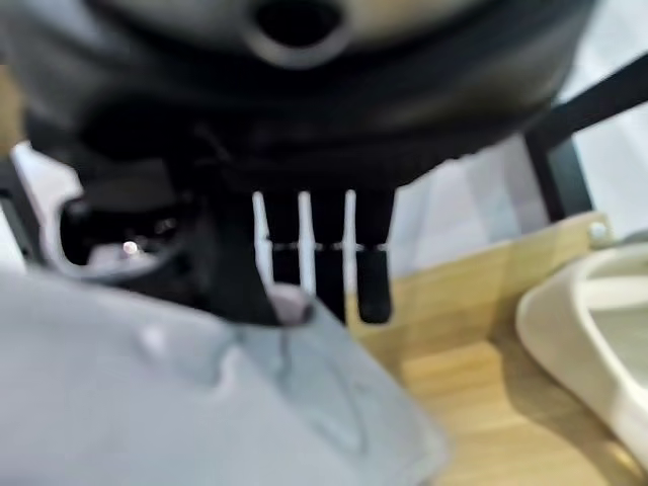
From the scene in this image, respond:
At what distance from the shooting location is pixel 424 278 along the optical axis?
24.1cm

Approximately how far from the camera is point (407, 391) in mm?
224

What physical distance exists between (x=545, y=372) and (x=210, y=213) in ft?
0.714

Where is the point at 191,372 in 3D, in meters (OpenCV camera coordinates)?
(-0.029, 0.026, 0.067)

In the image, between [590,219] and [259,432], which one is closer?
[259,432]

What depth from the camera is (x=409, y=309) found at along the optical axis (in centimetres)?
24.5

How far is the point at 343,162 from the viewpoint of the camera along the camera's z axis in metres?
0.062

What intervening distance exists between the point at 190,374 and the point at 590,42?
336 millimetres

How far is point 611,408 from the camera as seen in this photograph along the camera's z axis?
119mm

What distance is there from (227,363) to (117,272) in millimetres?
31

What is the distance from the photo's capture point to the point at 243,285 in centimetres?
7.4

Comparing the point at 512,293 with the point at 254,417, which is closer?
the point at 254,417

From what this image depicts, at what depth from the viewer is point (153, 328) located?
0.066m

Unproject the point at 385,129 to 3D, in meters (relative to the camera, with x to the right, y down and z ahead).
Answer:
(0.011, -0.022, 0.053)

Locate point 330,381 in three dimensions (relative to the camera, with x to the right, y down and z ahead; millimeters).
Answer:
(2, 38, 91)

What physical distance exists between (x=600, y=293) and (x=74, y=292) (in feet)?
0.681

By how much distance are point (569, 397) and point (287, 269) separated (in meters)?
0.166

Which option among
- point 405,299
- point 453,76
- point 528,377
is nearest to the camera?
point 453,76

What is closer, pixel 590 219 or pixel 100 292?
pixel 100 292

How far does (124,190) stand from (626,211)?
31.8 cm

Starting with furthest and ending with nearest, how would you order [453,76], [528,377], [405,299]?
[405,299] → [528,377] → [453,76]

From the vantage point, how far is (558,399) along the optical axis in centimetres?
16.4

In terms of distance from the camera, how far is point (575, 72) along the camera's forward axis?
9.12 inches
